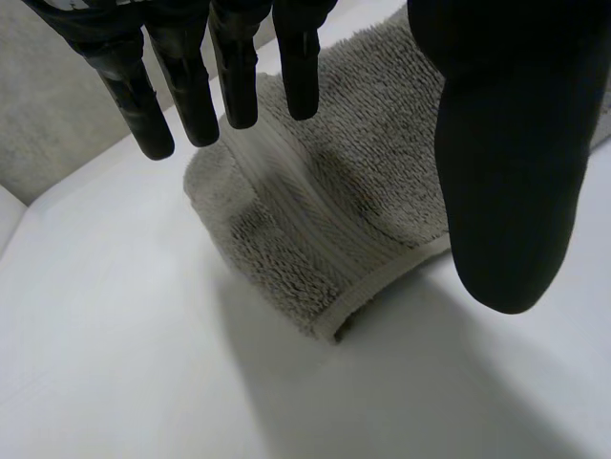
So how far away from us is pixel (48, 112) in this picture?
From the viewpoint of this photo, pixel (48, 112) is 24.6 in away.

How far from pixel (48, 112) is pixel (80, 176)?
The distance from pixel (80, 176) to pixel (48, 112) is 4.7 in.

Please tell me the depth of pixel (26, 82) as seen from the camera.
From where the picture was taken, pixel (26, 82) is about 23.5 in away.

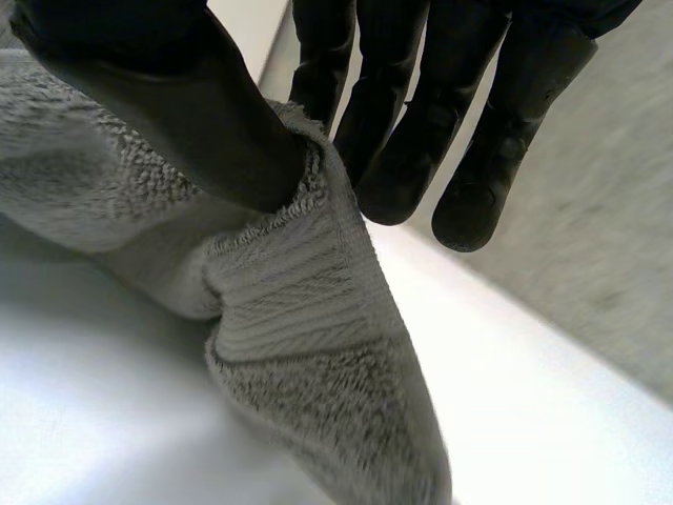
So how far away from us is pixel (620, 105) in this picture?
From the viewpoint of this photo, pixel (620, 105) is 20.8 in away.

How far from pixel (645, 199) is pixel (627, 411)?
The distance from pixel (627, 411) to pixel (645, 199) is 10.2 in.

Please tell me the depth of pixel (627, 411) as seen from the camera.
From where the picture was taken, pixel (627, 411) is about 18.3 in away.

